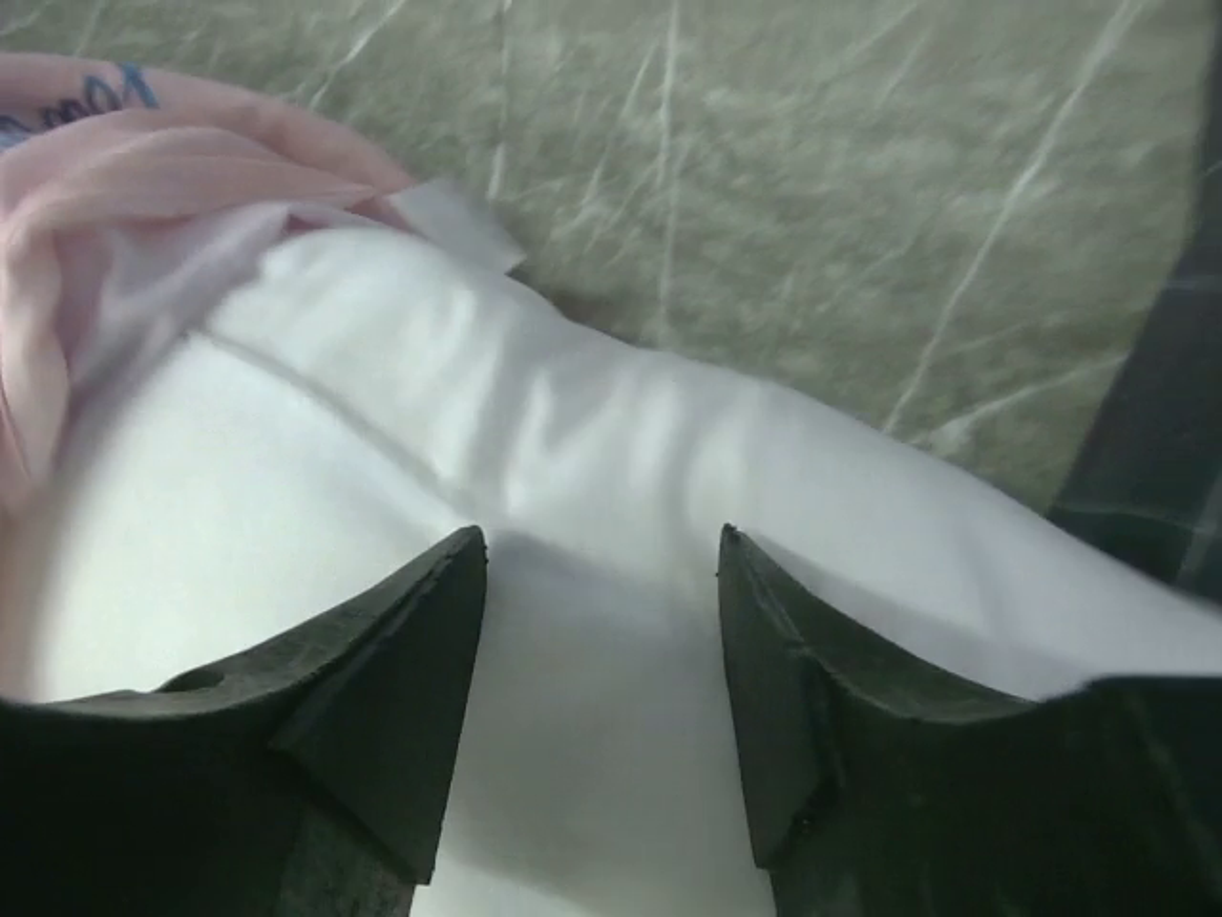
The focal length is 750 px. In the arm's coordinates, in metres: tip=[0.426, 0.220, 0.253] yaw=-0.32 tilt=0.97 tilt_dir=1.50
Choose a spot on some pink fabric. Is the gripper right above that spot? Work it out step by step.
Pink fabric: at (142, 209)
Where the gripper would land: (632, 541)
Offset right in the picture ≈ -0.142 m
Offset up in the picture ≈ 0.090 m
Picture right, in the arm's axes = (cos(yaw), sin(yaw)) = (cos(-0.32), sin(-0.32)) = (0.949, -0.315)
Picture up, in the arm's axes = (-sin(yaw), cos(yaw)) = (0.315, 0.949)
Move = offset right × picture right + offset up × picture up = -0.142 × (0.949, -0.315) + 0.090 × (0.315, 0.949) = (-0.106, 0.130) m
Target = tip + move = (0.426, 0.220) + (-0.106, 0.130) = (0.320, 0.350) m
Distance to move = √((-0.106)² + 0.130²) = 0.168 m
Lined up (within 0.02 m)? 0.168 ≥ 0.02, so no
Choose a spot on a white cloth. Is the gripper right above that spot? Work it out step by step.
White cloth: at (379, 396)
Where the gripper would land: (632, 541)
Offset right in the picture ≈ -0.068 m
Offset up in the picture ≈ 0.036 m
Picture right, in the arm's axes = (cos(yaw), sin(yaw)) = (cos(-0.32), sin(-0.32)) = (0.949, -0.315)
Picture up, in the arm's axes = (-sin(yaw), cos(yaw)) = (0.315, 0.949)
Move = offset right × picture right + offset up × picture up = -0.068 × (0.949, -0.315) + 0.036 × (0.315, 0.949) = (-0.053, 0.056) m
Target = tip + move = (0.426, 0.220) + (-0.053, 0.056) = (0.373, 0.276) m
Distance to move = √((-0.053)² + 0.056²) = 0.077 m
Lined up (within 0.02 m)? 0.077 ≥ 0.02, so no
